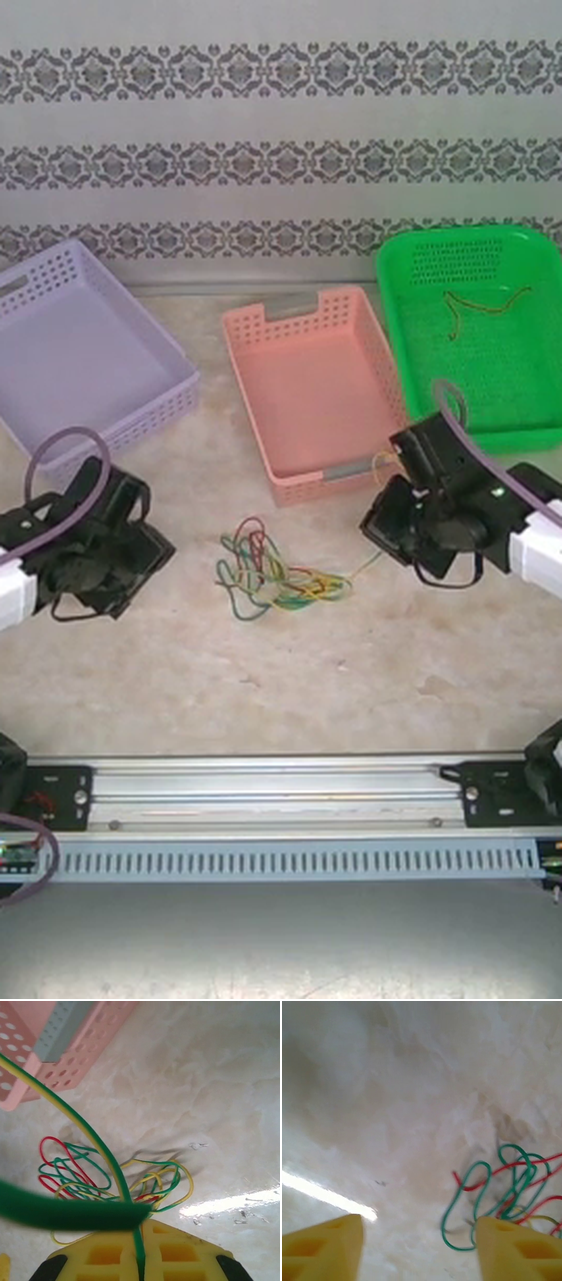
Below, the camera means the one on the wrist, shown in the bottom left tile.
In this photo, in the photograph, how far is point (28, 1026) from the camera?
9.89 inches

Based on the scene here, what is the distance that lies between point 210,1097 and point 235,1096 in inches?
0.74

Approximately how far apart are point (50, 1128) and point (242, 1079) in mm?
223

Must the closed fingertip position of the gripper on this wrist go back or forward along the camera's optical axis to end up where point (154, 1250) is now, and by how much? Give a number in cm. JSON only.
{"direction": "back", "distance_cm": 2.7}

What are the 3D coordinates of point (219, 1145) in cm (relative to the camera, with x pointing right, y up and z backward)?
(6.6, -0.4, -18.9)

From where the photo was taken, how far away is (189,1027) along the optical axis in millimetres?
176

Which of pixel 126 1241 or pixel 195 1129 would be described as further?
pixel 195 1129

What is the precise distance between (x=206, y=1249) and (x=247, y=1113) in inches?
5.28

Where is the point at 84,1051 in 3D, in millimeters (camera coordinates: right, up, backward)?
(-46, 75, -191)

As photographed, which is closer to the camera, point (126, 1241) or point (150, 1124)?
point (126, 1241)

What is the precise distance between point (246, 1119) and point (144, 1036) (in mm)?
108

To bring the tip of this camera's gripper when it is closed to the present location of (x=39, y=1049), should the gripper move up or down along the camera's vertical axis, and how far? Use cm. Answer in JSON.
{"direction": "up", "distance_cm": 9.4}

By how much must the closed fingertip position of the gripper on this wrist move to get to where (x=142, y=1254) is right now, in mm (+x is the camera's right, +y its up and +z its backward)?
(0, 4, 28)

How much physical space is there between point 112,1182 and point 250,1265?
156 millimetres

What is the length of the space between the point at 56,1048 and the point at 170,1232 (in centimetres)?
12.9

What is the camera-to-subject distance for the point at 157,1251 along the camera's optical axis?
0.216 feet

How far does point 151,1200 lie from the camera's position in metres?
0.23

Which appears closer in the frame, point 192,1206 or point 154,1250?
point 154,1250

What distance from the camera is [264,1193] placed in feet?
0.60

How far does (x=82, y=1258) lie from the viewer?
0.06 metres

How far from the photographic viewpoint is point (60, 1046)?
0.478ft

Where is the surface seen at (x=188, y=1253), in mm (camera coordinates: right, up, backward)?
(15, -35, -70)

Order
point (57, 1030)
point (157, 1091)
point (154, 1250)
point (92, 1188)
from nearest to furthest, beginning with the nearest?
point (154, 1250) → point (57, 1030) → point (157, 1091) → point (92, 1188)

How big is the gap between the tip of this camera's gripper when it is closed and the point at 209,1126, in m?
0.12

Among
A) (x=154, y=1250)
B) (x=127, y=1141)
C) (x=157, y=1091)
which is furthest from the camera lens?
(x=127, y=1141)

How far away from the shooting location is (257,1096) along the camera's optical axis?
0.17m

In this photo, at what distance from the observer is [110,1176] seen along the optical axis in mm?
258
